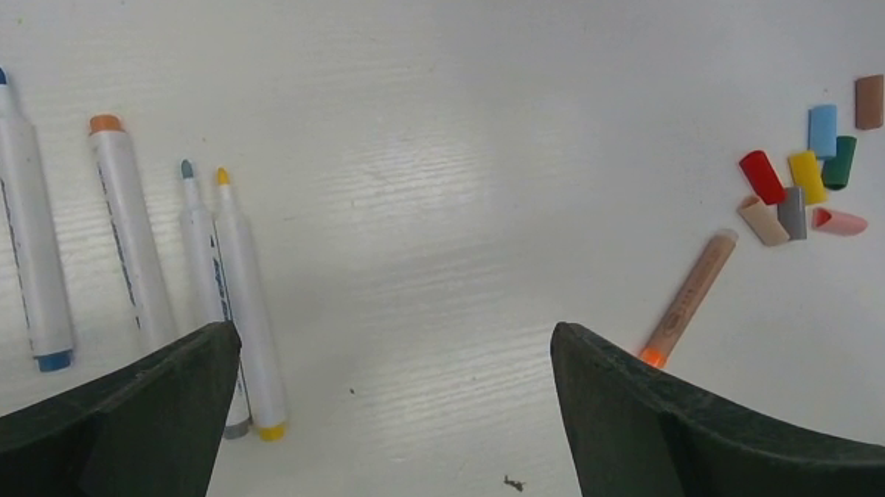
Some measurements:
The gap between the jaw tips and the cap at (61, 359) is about 14cm.
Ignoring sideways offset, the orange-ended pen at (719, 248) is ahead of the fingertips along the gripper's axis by 12cm.
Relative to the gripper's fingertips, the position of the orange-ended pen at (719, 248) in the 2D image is higher.
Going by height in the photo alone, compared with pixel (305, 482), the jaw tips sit higher.
